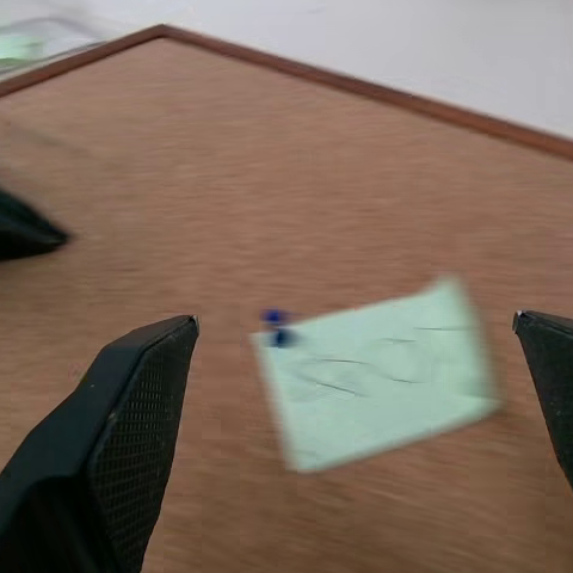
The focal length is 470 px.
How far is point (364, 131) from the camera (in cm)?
26.2
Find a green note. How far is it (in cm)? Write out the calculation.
Pixel: (373, 379)
Opposite edges: (274, 406), (482, 346)
Apparent span = √((482 − 274)² + (406 − 346)²) = 216 px
Actual span ≈ 7.3 cm
Distance from the camera = focal length × actual span ÷ apparent span = 470 × 7.3 ÷ 216 = 15.9 cm
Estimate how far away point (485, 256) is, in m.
0.190
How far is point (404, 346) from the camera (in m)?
0.159
